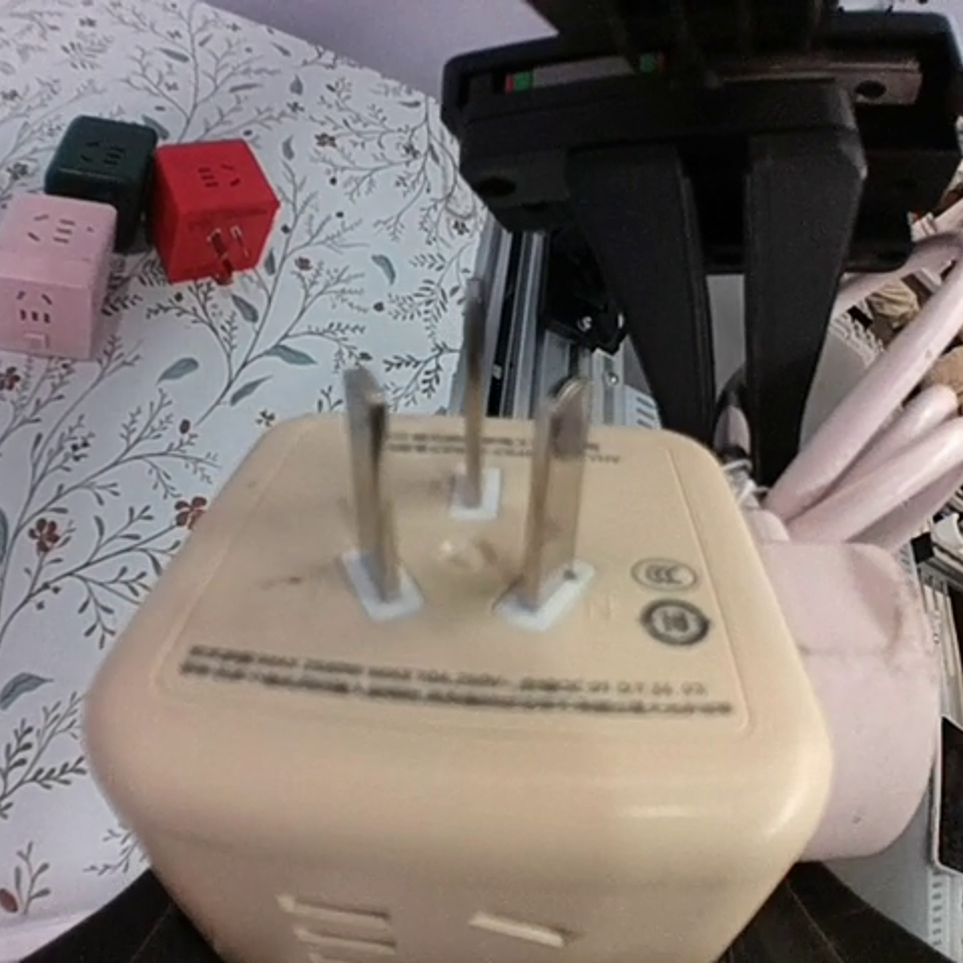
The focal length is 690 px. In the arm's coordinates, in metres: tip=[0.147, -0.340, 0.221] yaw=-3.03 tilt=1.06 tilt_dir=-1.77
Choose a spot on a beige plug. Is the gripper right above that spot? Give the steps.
Beige plug: at (418, 713)
Spot straight below the gripper: (243, 824)
Gap right in the image ≈ -0.034 m, ignoring height (the point only appears right of the landing spot because of the viewpoint)
Gap up in the image ≈ 0.006 m
Image right, in the arm's axes = (cos(yaw), sin(yaw)) = (cos(-3.03), sin(-3.03)) = (-0.994, -0.111)
Image up, in the arm's axes = (-sin(yaw), cos(yaw)) = (0.111, -0.994)
Move = gap right × image right + gap up × image up = -0.034 × (-0.994, -0.111) + 0.006 × (0.111, -0.994) = (0.034, -0.002) m
Goal = tip + move = (0.147, -0.340) + (0.034, -0.002) = (0.181, -0.342) m
Distance to move = √(0.034² + (-0.002)²) = 0.034 m
Lined up (within 0.02 m)? 0.034 ≥ 0.02, so no
